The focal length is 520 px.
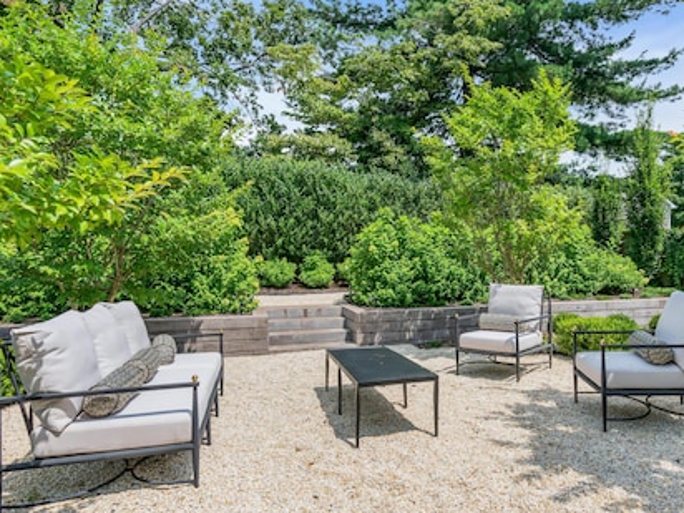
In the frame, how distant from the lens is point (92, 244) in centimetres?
602

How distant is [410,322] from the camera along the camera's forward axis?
775cm

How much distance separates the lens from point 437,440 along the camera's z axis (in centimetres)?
384

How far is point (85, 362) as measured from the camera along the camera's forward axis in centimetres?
326

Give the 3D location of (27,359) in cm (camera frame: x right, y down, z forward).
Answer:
(-165, 55, 300)

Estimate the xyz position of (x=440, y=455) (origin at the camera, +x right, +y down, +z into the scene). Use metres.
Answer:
(0.71, 1.40, 3.55)

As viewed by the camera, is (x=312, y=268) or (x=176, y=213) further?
(x=312, y=268)

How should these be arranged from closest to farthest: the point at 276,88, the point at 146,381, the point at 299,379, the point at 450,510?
1. the point at 450,510
2. the point at 146,381
3. the point at 299,379
4. the point at 276,88

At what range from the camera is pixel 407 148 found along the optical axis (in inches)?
650

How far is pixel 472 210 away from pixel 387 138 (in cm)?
925

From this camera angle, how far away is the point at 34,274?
229 inches

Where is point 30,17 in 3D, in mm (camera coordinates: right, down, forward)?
(-2891, -2257, 5366)

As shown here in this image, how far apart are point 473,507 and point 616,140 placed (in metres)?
16.0

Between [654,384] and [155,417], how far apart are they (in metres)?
3.54

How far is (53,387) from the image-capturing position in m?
3.01

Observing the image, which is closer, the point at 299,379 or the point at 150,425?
the point at 150,425

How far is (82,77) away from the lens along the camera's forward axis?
17.4 feet

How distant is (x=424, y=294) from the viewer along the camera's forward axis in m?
8.12

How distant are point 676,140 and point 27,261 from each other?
5.98 meters

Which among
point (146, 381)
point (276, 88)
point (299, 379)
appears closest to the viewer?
point (146, 381)

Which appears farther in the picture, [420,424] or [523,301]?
[523,301]

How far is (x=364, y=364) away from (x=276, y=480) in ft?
4.29

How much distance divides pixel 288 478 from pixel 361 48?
16136 millimetres
